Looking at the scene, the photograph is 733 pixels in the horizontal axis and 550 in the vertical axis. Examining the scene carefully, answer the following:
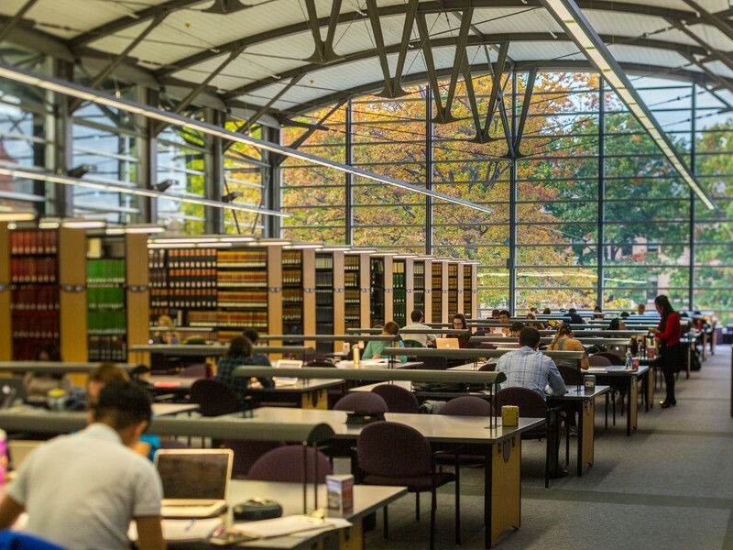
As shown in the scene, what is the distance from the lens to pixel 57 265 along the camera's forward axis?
1148cm

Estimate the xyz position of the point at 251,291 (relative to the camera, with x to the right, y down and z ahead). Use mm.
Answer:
(-1873, 276, 14781)

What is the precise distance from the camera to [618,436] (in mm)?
9998

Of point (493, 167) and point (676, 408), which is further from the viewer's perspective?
point (493, 167)

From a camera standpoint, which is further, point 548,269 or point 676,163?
point 548,269

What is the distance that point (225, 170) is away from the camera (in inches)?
928

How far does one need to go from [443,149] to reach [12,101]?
42.7ft

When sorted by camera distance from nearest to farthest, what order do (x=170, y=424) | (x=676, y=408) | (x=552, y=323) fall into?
(x=170, y=424), (x=676, y=408), (x=552, y=323)

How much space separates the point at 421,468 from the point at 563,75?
20.3 meters

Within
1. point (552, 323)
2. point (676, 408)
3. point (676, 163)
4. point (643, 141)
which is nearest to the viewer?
point (676, 408)

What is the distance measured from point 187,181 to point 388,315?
20.7ft

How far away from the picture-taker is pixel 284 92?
21.4m

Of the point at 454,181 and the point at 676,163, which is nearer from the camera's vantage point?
the point at 676,163

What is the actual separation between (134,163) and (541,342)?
35.7ft

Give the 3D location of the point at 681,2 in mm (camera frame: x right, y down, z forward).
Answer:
(6281, -5441, 18225)

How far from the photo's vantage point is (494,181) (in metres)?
25.0

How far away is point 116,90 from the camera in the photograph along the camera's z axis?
58.8 ft

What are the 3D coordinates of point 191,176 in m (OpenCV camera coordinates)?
(-4.21, -2.36, 21.74)

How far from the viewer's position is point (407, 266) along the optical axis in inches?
797

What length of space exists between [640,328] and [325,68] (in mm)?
10475

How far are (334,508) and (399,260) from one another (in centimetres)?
1680

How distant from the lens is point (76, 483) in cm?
268

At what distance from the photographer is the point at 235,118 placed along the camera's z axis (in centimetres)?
2352
